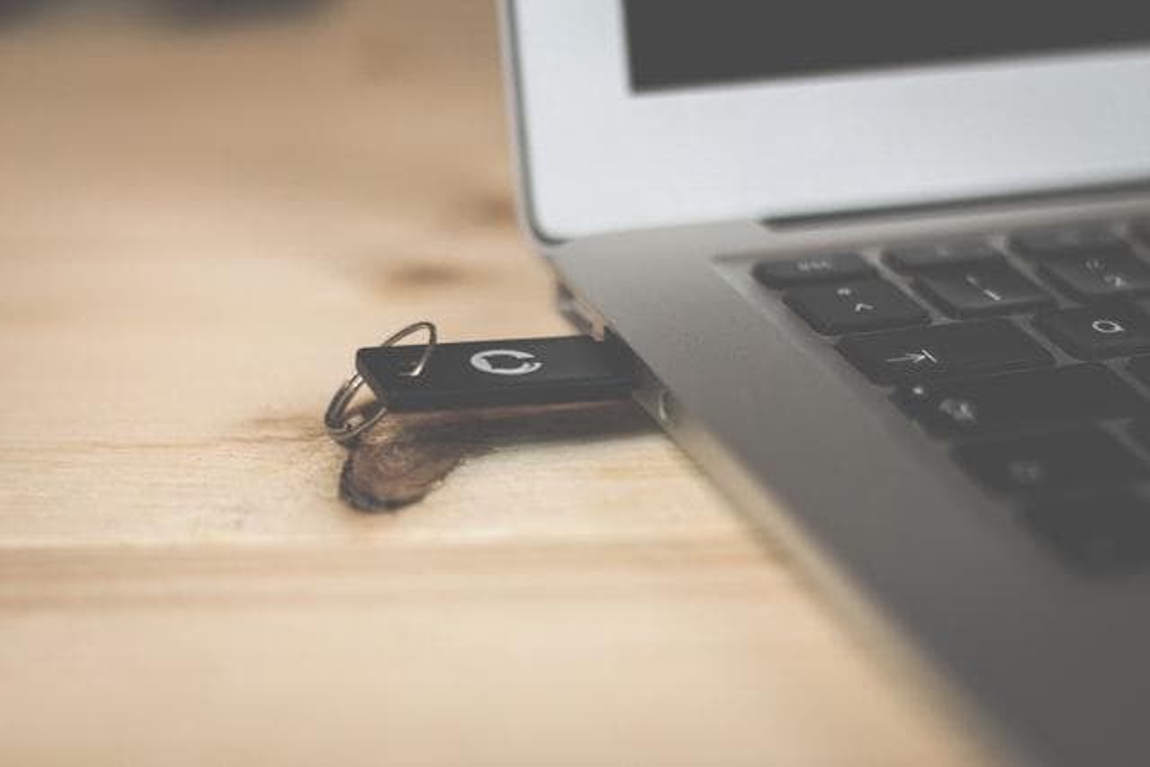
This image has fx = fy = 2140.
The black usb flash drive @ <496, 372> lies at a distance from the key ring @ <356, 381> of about 1.9 cm.
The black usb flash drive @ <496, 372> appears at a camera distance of 27.3 cm.
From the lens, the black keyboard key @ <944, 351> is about 25.9 cm away.
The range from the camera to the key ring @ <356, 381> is 27.9 cm.
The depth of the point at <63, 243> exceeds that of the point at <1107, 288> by 7.3 cm.
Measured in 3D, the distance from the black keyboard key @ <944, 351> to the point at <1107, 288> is 3.3 cm.
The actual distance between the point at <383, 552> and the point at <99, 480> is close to 4.0 cm.
